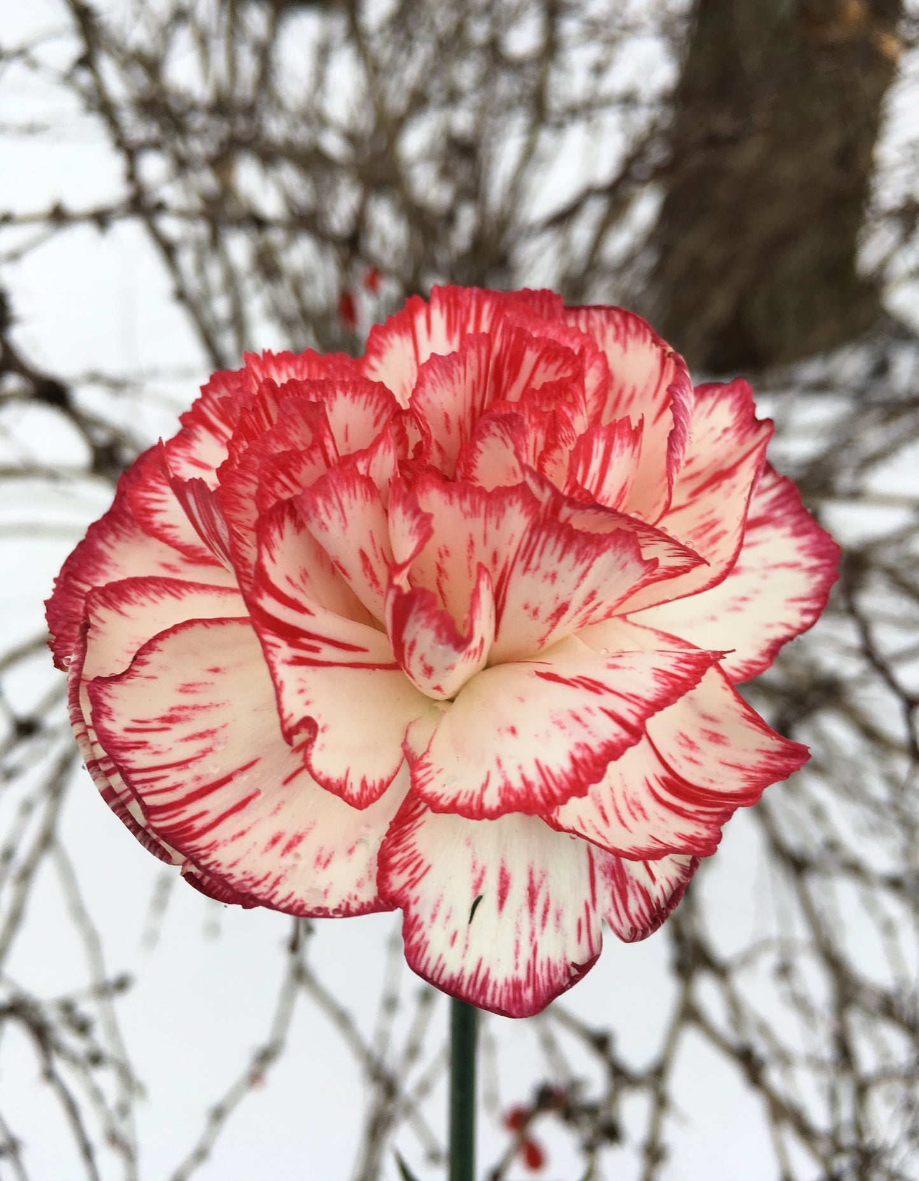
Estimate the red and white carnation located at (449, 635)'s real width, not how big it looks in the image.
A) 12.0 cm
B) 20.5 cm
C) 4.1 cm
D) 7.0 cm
D

